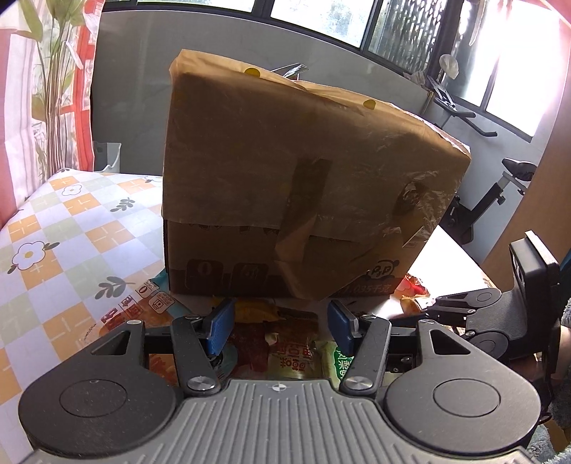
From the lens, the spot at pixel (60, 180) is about 37.1 centimeters away.
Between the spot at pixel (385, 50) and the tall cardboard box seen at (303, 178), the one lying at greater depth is the spot at pixel (385, 50).
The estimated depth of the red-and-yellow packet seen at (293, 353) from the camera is 23.5 centimeters.
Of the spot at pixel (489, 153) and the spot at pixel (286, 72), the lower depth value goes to the spot at pixel (286, 72).
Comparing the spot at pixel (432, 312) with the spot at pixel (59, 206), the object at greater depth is the spot at pixel (59, 206).
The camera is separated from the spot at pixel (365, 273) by 27.4 centimeters.
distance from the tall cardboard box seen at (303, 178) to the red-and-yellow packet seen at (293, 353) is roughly 15.7 centimeters
